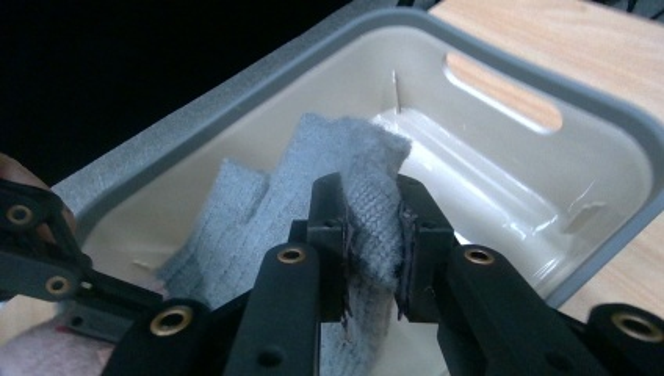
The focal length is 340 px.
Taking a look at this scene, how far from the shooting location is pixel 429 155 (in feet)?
0.851

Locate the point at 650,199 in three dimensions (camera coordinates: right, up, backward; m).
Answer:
(0.123, -0.004, -0.130)

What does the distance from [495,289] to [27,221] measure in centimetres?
10.3

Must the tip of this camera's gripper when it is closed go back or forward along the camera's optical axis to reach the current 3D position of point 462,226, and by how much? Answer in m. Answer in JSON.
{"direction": "forward", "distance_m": 0.114}

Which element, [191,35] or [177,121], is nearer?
[191,35]

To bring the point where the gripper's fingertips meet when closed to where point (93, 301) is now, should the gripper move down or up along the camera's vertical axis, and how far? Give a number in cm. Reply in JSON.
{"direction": "down", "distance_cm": 2.1}

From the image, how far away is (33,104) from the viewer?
0.914 meters

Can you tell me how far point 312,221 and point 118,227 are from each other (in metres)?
0.187

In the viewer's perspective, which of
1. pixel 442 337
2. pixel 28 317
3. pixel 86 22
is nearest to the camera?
pixel 442 337

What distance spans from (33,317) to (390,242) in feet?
1.083

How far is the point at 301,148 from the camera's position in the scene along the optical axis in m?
0.130

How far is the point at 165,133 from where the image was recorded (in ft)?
3.933

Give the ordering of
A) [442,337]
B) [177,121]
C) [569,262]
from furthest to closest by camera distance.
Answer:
[177,121]
[569,262]
[442,337]

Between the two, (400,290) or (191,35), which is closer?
(400,290)

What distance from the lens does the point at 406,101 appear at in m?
0.279

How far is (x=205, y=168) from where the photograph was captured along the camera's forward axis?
0.226 metres

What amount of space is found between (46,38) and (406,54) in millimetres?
1010

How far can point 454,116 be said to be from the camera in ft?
0.806

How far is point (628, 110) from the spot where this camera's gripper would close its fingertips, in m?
0.130

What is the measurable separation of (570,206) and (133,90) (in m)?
1.170

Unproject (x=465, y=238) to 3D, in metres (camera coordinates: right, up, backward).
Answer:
(0.088, -0.033, -0.221)

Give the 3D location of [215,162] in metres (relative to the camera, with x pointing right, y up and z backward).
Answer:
(-0.077, 0.018, -0.227)

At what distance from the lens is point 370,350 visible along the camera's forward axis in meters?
0.093

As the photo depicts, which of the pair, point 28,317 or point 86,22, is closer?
point 28,317

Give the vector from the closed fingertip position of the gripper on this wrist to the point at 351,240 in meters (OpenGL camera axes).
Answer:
(-0.004, -0.005, 0.024)

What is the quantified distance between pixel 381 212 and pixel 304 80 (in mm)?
163

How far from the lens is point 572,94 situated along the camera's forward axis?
160 mm
